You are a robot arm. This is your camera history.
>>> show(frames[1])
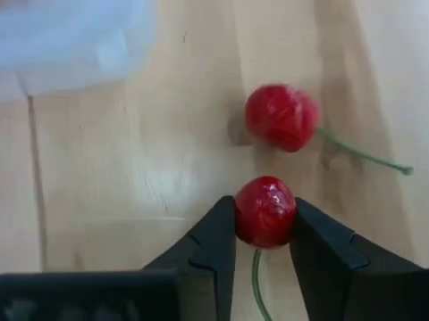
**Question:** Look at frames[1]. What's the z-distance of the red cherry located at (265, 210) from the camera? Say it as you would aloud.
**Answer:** Nine centimetres

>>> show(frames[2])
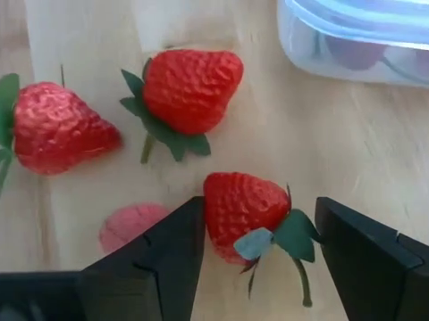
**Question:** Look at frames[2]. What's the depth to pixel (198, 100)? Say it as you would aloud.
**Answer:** Ten centimetres

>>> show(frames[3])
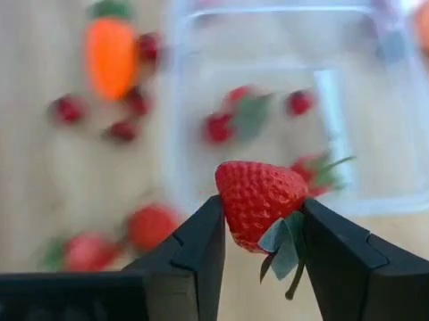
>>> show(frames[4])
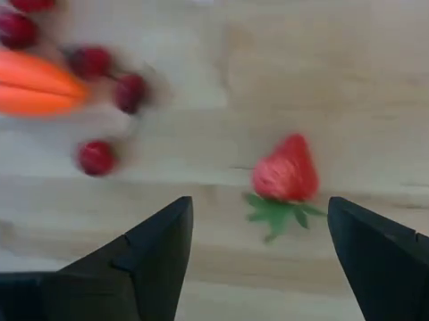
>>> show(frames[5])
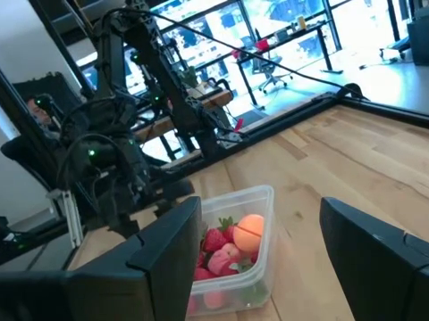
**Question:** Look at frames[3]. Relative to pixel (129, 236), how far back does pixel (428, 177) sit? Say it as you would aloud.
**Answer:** Four centimetres

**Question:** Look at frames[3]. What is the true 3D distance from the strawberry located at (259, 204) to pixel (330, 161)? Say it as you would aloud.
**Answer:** Seventeen centimetres

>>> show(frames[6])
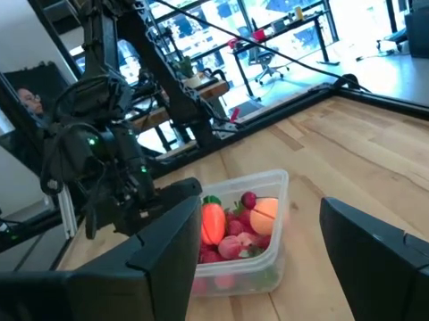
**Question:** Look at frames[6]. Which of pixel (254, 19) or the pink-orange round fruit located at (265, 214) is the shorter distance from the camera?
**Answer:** The pink-orange round fruit located at (265, 214)

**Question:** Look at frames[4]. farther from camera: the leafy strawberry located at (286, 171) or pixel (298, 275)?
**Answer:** Pixel (298, 275)

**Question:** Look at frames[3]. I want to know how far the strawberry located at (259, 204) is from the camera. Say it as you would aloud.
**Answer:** Nine centimetres

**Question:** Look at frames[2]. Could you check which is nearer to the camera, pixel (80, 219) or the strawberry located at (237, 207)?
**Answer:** The strawberry located at (237, 207)

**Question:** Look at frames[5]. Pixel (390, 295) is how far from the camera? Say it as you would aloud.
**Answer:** Six centimetres

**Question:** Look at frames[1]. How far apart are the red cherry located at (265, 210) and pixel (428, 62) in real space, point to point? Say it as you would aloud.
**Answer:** Ten centimetres

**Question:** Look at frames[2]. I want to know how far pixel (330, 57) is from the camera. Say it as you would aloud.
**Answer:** Twelve centimetres

